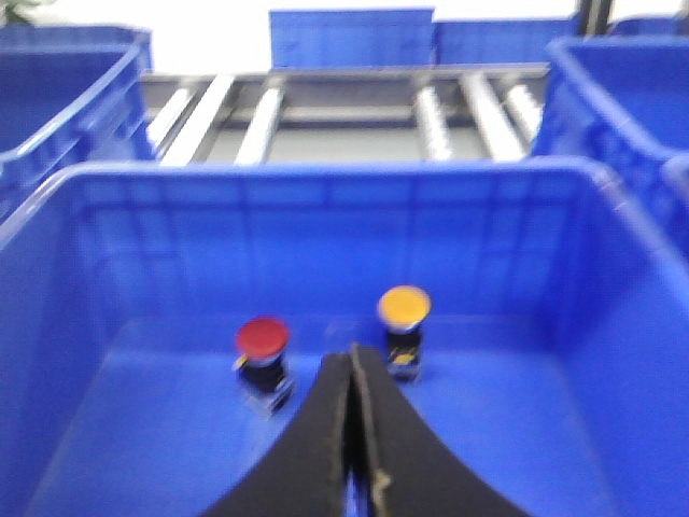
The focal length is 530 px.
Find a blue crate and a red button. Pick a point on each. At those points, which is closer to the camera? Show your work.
Blue crate: pixel (385, 37), depth: about 119.4 cm
Red button: pixel (262, 338), depth: about 37.8 cm
Comparison: 37.8 < 119.4
Answer: red button
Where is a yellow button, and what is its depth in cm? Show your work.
Location: (405, 304)
Edge pixels: (378, 306), (430, 306)
Span in the image = 430 - 378 = 52 px
True span: about 3.9 cm
Depth = focal length * true span / span in the image = 530 * 3.9 / 52 = 39.8 cm
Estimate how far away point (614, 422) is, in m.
0.352
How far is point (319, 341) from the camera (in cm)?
46.7
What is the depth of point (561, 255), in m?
0.429
